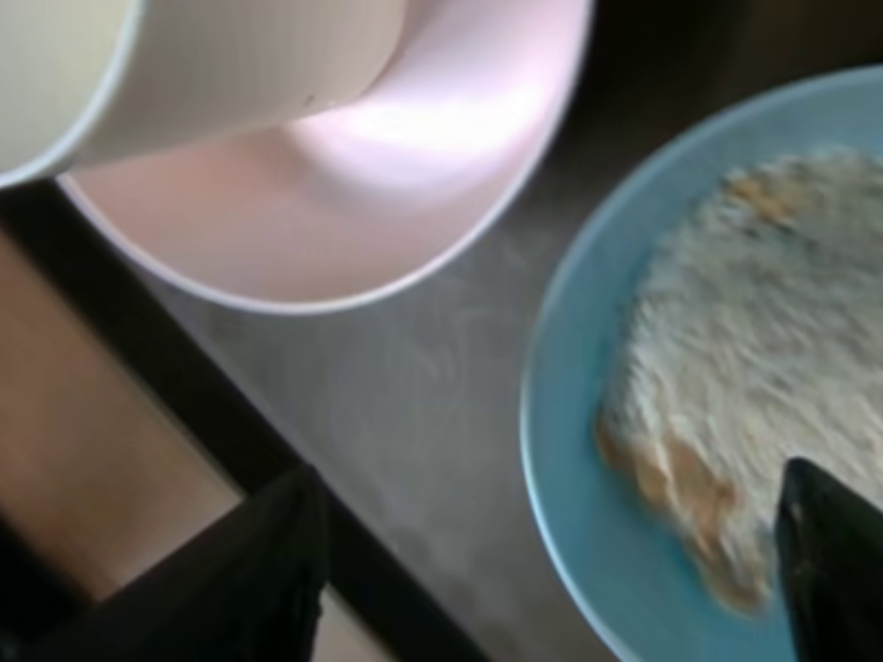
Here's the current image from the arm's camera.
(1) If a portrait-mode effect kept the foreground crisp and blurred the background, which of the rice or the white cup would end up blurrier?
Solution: the rice
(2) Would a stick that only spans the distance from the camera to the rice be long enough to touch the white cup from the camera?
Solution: yes
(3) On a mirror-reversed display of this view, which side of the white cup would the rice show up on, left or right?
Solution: left
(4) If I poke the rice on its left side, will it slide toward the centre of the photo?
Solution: no
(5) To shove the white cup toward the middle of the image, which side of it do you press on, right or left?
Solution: left
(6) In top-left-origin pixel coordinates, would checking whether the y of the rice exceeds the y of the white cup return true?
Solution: yes
